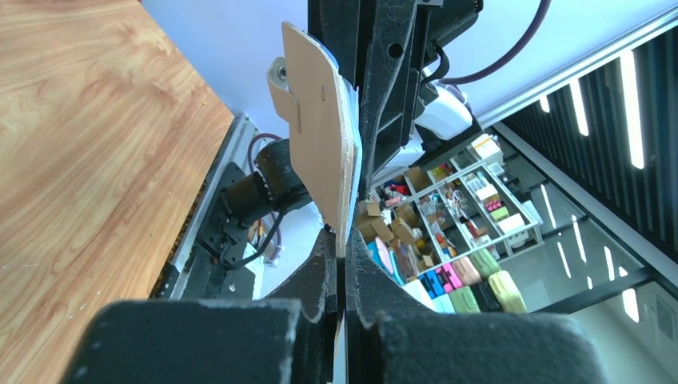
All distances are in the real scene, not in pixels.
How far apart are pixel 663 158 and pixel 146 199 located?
397.8 cm

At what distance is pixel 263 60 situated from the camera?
0.689 meters

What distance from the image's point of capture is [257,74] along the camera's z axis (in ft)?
2.305

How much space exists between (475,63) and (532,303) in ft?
14.320

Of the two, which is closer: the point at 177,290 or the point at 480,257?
the point at 177,290

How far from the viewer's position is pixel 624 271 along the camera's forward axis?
13.155 feet

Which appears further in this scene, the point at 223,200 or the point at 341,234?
the point at 223,200

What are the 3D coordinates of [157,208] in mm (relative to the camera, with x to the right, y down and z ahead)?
(-208, 14, 379)

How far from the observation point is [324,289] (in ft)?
0.276

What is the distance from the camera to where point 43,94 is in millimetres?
317

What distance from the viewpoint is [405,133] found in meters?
0.230

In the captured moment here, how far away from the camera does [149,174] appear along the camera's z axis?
395 mm

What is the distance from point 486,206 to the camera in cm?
458.0

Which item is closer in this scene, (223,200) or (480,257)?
(223,200)

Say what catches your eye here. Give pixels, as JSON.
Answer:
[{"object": "holder", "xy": [316, 136]}]

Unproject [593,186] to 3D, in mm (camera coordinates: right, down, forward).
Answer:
(3121, -119, 4301)

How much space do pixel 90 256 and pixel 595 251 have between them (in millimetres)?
5220

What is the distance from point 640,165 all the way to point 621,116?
0.504m
